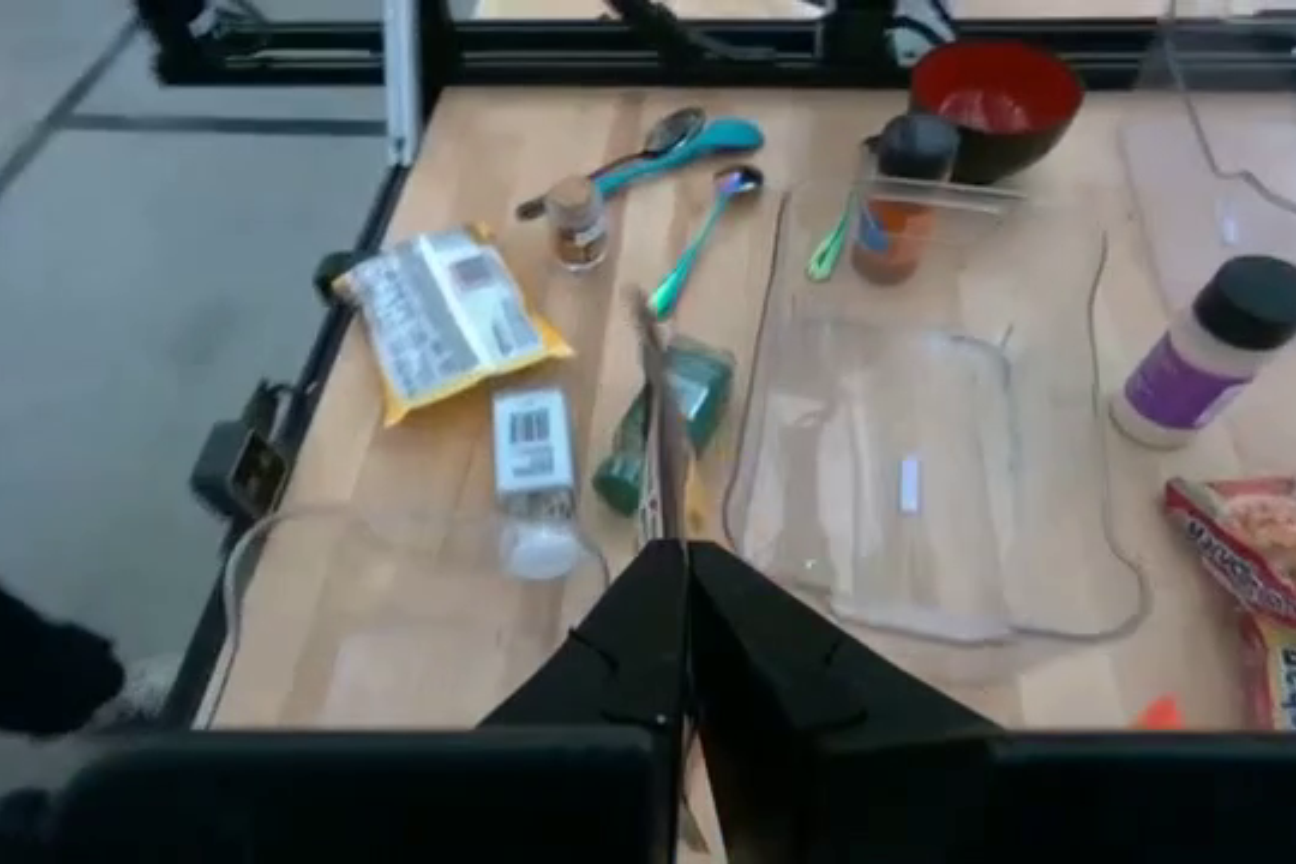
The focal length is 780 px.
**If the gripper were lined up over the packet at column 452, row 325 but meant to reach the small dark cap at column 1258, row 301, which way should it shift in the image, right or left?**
Right.

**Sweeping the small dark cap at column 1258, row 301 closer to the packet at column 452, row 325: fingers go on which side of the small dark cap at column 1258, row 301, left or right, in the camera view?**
Right.

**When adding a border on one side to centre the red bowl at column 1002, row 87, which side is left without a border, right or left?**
Left.

